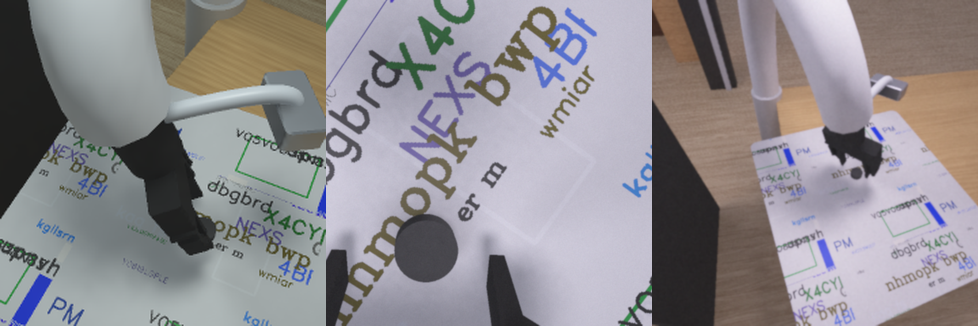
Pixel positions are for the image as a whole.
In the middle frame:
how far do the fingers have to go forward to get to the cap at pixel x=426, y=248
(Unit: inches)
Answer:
Around 0.5 inches.
